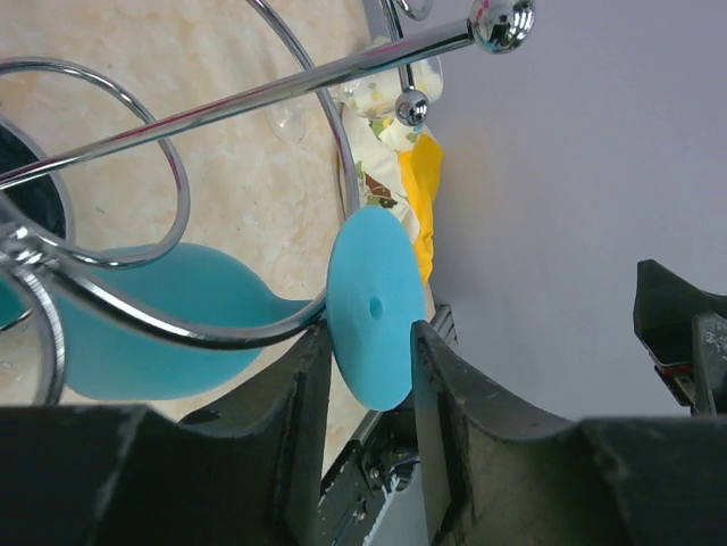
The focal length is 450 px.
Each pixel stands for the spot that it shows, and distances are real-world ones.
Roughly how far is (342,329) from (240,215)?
31.9 cm

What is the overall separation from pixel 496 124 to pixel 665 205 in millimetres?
282

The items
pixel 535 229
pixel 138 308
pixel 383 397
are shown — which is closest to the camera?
pixel 138 308

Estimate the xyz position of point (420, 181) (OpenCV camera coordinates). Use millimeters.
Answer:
(84, -150, 722)

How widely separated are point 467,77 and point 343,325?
679 millimetres

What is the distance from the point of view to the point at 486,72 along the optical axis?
69.7cm

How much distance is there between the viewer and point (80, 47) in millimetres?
309

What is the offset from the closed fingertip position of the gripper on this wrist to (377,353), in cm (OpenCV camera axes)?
(0.2, 0.9, 1.1)

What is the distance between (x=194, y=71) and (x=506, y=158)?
51.6 cm

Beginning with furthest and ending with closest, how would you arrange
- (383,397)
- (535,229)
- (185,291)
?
(535,229)
(185,291)
(383,397)

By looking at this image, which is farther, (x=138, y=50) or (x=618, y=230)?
(x=618, y=230)

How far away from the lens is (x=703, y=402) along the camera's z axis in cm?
29.9

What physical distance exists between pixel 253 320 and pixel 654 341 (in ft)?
1.167

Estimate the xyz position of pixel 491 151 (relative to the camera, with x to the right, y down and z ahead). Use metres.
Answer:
(0.205, -0.205, 0.743)

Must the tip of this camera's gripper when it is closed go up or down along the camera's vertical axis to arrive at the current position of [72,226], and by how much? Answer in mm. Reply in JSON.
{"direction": "up", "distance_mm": 50}

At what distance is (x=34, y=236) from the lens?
0.076 meters

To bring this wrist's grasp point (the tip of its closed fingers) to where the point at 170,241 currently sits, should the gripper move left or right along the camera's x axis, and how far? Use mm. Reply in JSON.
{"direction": "left", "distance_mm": 82}

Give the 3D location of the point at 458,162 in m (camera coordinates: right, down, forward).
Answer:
(0.156, -0.195, 0.775)

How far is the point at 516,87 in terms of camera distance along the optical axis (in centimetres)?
68.7

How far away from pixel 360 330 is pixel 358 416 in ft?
1.531

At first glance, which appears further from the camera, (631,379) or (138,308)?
(631,379)

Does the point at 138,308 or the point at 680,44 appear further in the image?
the point at 680,44

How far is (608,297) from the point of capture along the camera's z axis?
0.752 metres

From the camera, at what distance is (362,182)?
567 mm

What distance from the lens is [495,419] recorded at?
0.073 metres

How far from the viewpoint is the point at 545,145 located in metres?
0.701

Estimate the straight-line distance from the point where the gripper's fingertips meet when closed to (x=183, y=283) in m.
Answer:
0.090
